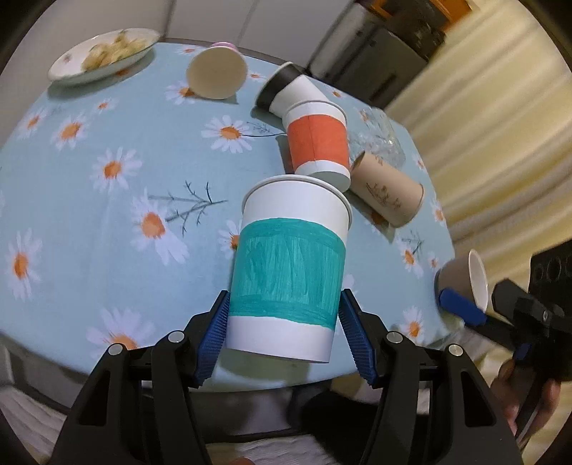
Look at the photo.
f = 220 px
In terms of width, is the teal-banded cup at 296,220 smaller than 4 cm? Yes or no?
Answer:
No
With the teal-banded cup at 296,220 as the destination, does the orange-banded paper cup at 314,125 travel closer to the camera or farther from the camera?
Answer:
Closer
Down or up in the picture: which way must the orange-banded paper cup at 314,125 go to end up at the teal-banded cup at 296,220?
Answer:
Down
